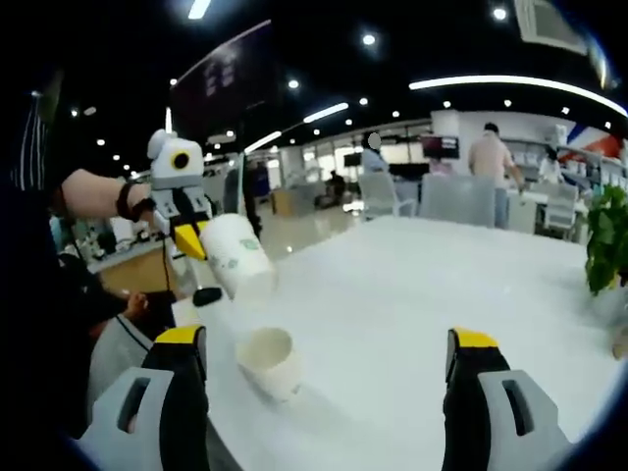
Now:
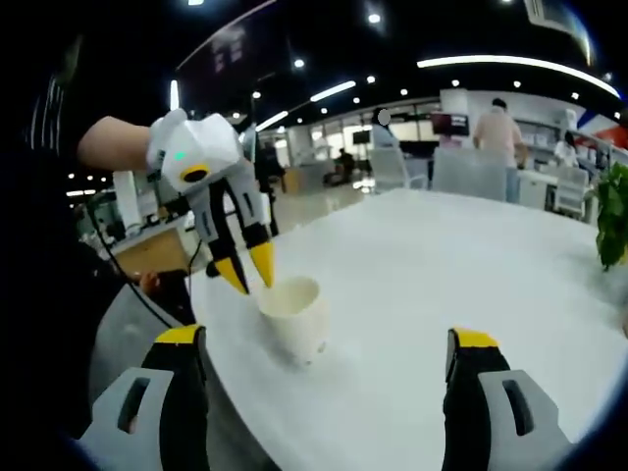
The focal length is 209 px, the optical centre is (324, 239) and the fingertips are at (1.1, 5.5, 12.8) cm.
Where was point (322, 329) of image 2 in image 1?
[298, 376]
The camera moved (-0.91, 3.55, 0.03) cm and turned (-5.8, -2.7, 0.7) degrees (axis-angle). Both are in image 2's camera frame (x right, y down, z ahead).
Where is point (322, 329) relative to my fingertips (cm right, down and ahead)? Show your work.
Same point in image 1: (298, 376)
Lens distortion: too large to triangulate
Depth by eye: about 22.2 cm
Right of the camera: about -0.3 cm
Down from the camera: about 10.2 cm
From the fingertips = (right, down, depth) - fingertips = (-0.3, 10.2, 22.2) - (1.1, 5.5, 12.8) = (-1.4, 4.7, 9.4) cm
Would closing now pinch that exact spot? no
